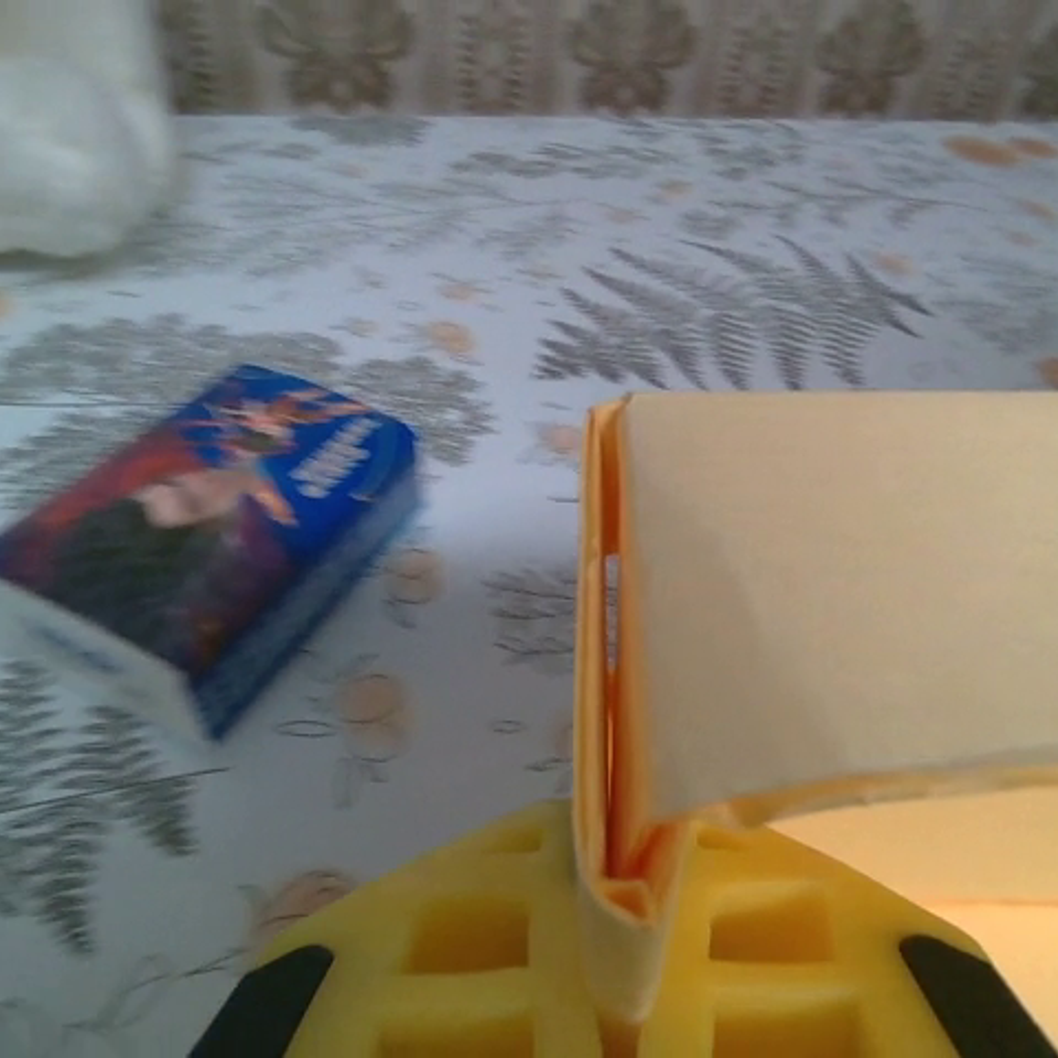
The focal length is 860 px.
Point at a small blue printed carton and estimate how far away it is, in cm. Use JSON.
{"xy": [206, 530], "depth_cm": 15.8}
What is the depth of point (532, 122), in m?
0.395
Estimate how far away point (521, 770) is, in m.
0.165
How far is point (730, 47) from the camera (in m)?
0.440
